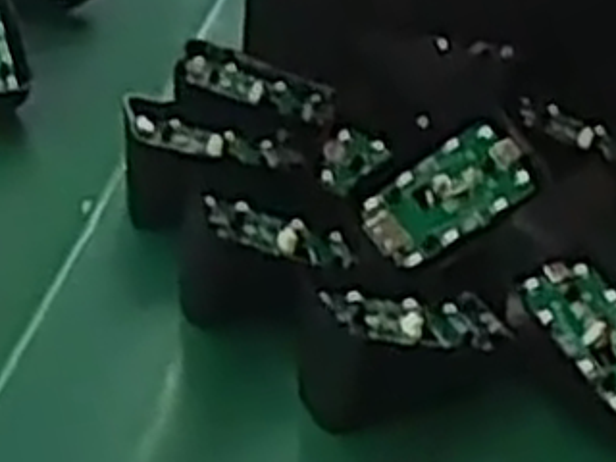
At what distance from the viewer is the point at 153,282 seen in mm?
541

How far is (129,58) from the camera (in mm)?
736

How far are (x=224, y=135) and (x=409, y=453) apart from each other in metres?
0.16

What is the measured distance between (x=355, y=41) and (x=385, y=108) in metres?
0.05

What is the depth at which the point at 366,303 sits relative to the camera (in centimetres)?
46.6

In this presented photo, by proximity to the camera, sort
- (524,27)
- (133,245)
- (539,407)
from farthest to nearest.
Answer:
(524,27)
(133,245)
(539,407)

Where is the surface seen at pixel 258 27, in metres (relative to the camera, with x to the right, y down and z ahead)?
(-0.019, -0.081, 0.589)

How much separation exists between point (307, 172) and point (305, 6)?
0.274ft

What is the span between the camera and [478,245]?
50.0 centimetres

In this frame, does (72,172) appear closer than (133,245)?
No

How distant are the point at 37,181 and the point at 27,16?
11.7 cm

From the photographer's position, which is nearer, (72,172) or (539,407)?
(539,407)

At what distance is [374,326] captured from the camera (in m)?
0.46

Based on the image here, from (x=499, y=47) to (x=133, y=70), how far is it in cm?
20.8

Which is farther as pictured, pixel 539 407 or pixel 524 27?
pixel 524 27

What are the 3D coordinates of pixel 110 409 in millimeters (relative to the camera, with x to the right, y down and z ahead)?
(-63, 57, 478)

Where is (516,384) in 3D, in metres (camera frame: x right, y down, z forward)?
(0.066, 0.048, 0.458)

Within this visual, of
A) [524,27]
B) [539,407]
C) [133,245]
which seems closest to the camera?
[539,407]

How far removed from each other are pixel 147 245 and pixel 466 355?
14.9 centimetres

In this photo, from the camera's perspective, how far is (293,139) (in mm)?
574

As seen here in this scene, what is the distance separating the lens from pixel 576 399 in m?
0.45

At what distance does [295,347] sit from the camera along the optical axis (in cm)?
47.4

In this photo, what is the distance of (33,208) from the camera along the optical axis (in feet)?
1.95
